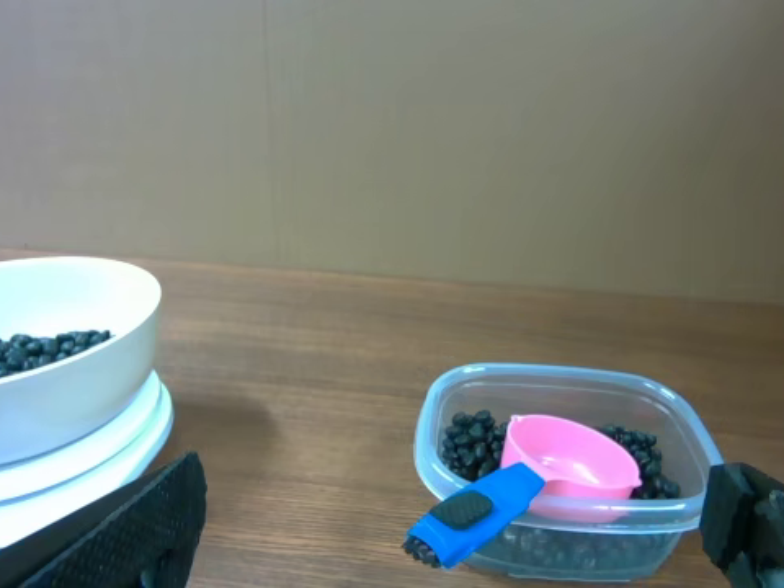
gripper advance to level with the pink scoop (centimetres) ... 16.4
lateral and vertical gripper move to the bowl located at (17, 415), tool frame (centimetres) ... left: 22.2 and down: 9.2
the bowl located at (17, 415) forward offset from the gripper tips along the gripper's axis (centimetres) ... 13.7
